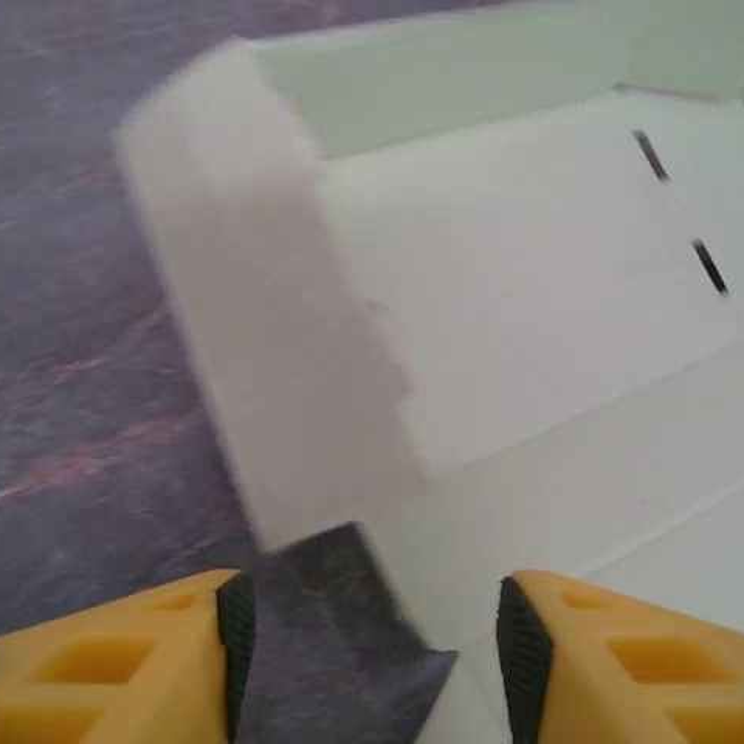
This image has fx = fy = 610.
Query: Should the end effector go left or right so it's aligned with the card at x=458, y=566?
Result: right
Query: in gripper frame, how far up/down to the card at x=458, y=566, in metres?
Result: down: 0.039
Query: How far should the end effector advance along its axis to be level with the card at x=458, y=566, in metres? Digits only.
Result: 0.049
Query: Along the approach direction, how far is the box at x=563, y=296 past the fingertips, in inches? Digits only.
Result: 5.0
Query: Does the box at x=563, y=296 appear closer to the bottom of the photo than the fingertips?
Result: no
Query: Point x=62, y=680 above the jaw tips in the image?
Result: no
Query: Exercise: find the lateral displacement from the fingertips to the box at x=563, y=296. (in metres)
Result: right: 0.062
